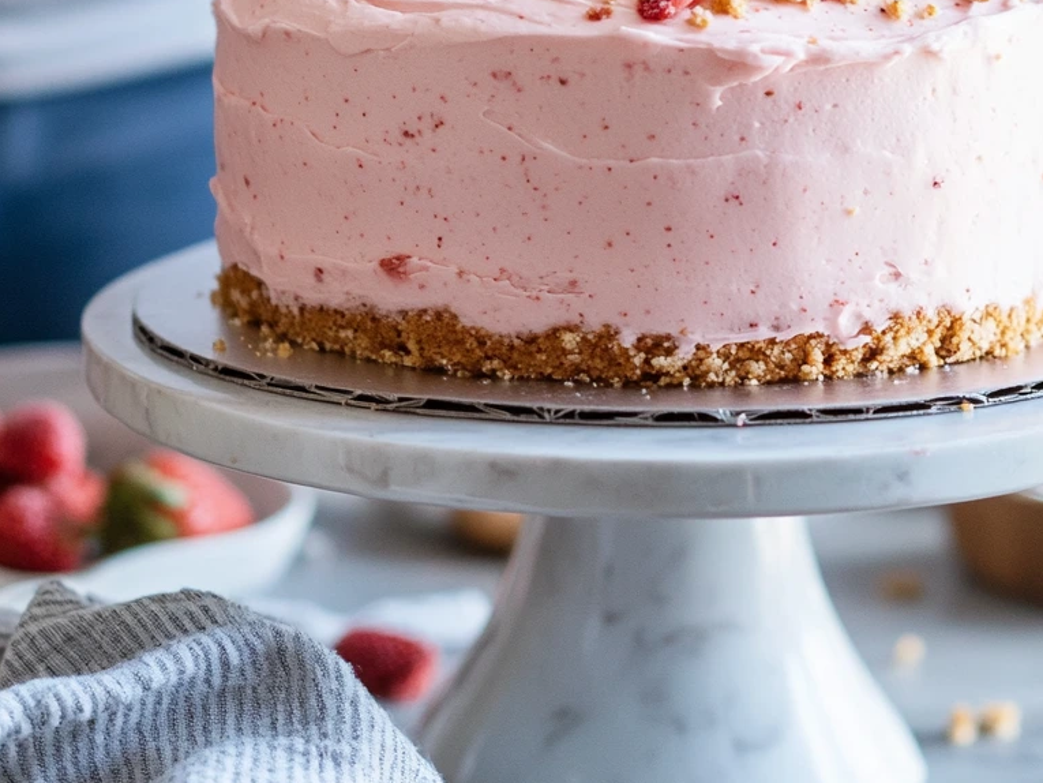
Q: Planning a pinch grasp on the fresh strawberry located at (169, 501): how wide is it in inches?
A: 1.0 inches
Q: Check the length of the fresh strawberry located at (169, 501). [inches]
A: 1.6 inches
Q: Identify whichever of the fresh strawberry located at (169, 501) and the silver cake board located at (336, 379) lies farther from the camera.
A: the fresh strawberry
Q: Depth reading at the graham cracker crust base located at (648, 349) in inches?
A: 26.6 inches
